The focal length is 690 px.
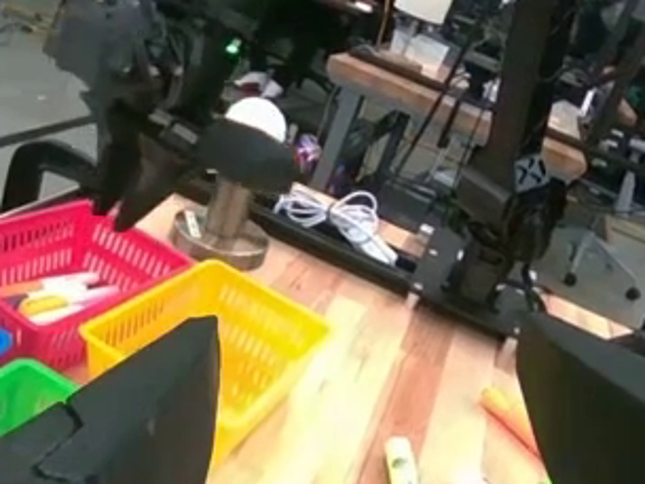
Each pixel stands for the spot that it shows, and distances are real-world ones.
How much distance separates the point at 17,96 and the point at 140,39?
333.4cm

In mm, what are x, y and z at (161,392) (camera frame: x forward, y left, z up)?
(77, 18, -17)

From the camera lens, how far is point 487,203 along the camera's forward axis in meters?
0.655

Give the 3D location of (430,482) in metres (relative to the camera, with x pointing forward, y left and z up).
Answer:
(0.471, -0.073, -0.165)

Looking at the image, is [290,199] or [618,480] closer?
[618,480]

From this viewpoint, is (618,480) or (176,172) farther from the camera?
(176,172)

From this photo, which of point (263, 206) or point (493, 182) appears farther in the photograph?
point (263, 206)

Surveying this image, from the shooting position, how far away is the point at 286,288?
0.655 m

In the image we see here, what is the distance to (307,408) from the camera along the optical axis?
500mm

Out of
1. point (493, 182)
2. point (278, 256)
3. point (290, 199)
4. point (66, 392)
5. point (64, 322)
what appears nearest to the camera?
point (66, 392)

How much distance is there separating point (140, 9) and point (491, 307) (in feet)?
1.579

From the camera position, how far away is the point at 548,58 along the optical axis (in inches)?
22.34

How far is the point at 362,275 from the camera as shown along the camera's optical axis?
2.387ft

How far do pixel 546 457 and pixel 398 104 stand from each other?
1.931 meters

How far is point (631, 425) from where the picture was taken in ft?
0.252

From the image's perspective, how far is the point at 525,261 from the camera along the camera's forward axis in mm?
687

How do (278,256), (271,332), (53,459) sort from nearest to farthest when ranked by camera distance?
(53,459) < (271,332) < (278,256)

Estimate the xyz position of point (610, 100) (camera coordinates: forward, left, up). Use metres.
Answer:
(2.008, -0.843, 0.416)

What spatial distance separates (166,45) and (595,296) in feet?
10.715

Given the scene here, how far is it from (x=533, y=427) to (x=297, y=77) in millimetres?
4639

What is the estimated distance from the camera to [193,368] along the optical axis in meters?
0.087

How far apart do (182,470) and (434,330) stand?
23.94 inches

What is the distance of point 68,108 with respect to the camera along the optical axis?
340.0 centimetres
